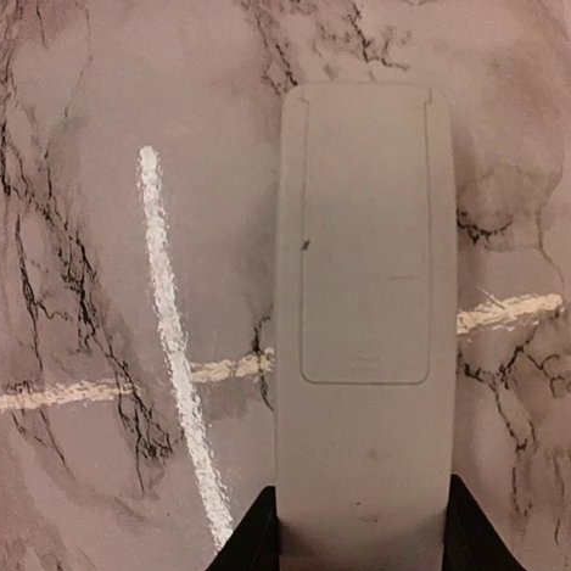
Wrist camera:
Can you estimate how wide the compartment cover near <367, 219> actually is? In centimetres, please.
2.4
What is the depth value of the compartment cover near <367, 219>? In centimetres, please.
7.8
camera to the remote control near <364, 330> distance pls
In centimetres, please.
7.7
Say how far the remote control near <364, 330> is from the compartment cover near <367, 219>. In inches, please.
0.8
